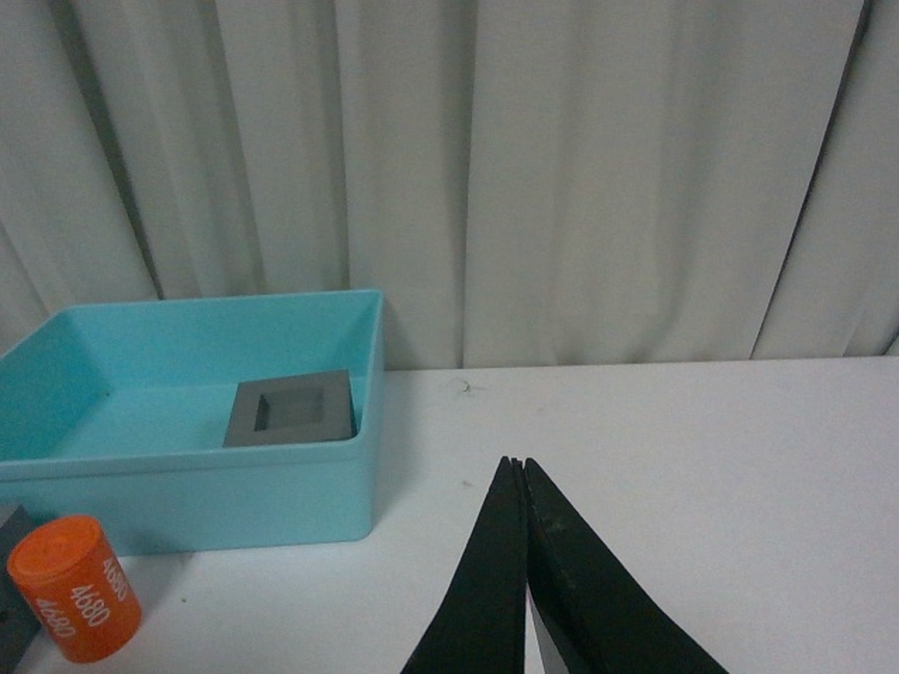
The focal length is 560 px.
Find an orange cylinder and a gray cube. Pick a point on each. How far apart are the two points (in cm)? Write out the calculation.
Orange cylinder: pixel (63, 567), depth ≈ 30.7 cm
Gray cube: pixel (304, 407), depth ≈ 44.5 cm
Gap in the image plane ≈ 12.2 cm
Depth gap = 44.5 - 30.7 = 13.8 cm
Total distance = sqrt(gap in the image plane^2 + depth gap^2) = sqrt(12.2^2 + 13.8^2) = 18.4 cm
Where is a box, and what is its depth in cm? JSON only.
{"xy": [117, 393], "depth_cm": 58.7}
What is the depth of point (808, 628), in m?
0.354
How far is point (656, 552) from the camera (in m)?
0.407
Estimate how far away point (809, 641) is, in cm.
34.7
